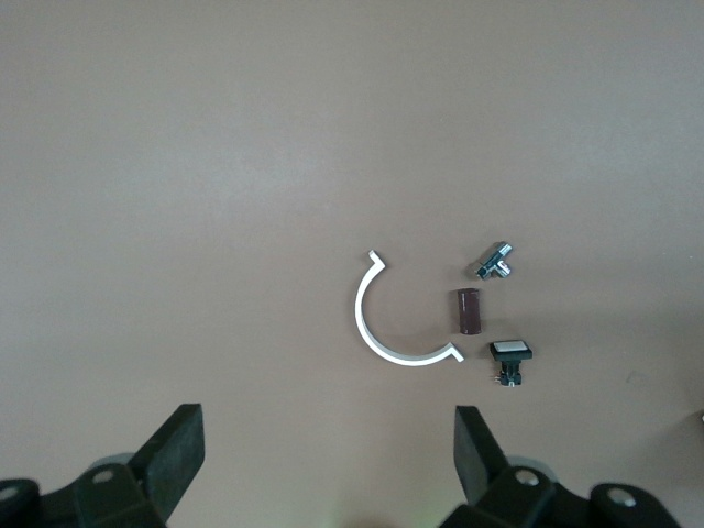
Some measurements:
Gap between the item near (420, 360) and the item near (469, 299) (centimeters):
2.1 centimeters
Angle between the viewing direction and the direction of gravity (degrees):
9°
